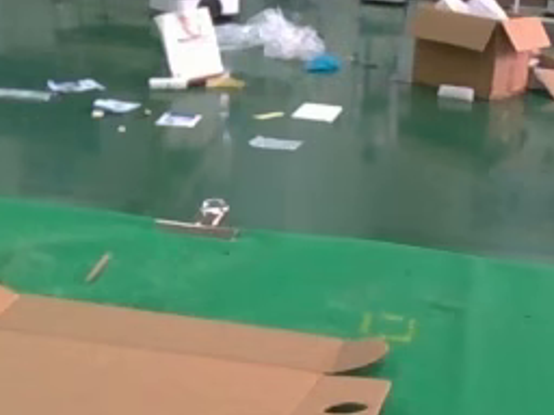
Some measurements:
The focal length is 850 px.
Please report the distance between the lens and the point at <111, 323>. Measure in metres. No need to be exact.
Depth: 0.61 metres.
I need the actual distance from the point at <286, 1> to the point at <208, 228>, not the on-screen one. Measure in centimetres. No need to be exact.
Best guess: 523 centimetres.
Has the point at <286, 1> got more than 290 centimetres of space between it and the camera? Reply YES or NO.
YES.
